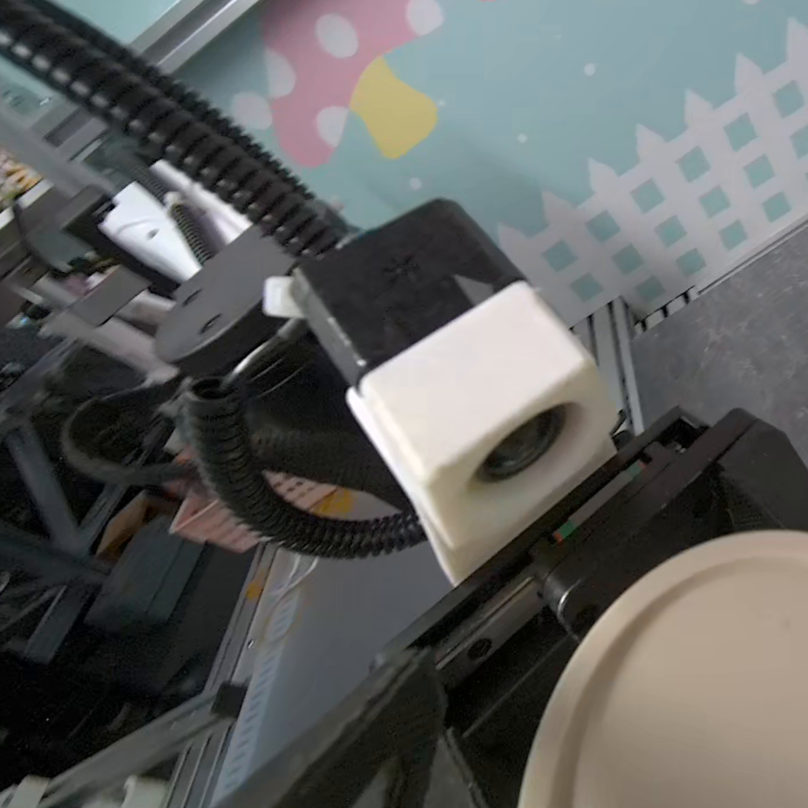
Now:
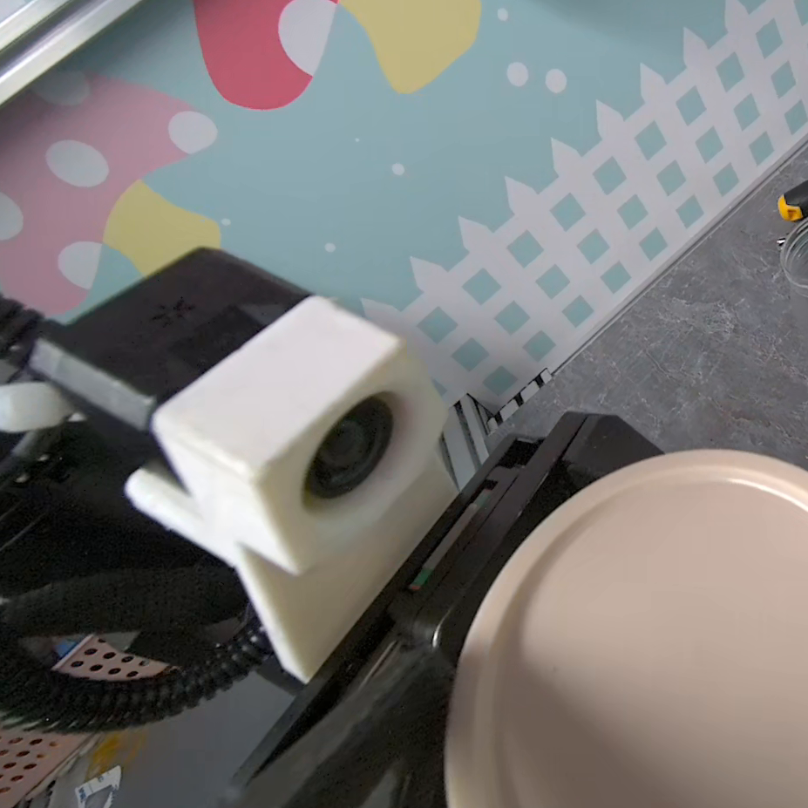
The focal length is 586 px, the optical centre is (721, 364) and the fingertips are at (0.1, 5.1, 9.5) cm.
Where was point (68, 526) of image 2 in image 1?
[317, 383]
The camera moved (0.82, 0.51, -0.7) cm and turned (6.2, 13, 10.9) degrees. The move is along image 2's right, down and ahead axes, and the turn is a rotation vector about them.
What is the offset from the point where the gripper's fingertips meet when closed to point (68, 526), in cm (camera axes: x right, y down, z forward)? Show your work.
Same point in image 1: (317, 383)
Lens distortion: small, but non-square pixels can throw off triangulation
Depth by eye ≈ 13.8 cm
Right of the camera ≈ -15.4 cm
Down from the camera ≈ 3.6 cm
Offset = (right, down, depth) - fingertips = (-15.4, 3.6, 13.8) - (0.1, 5.1, 9.5) = (-15.5, -1.5, 4.3) cm
Between the fingers? no
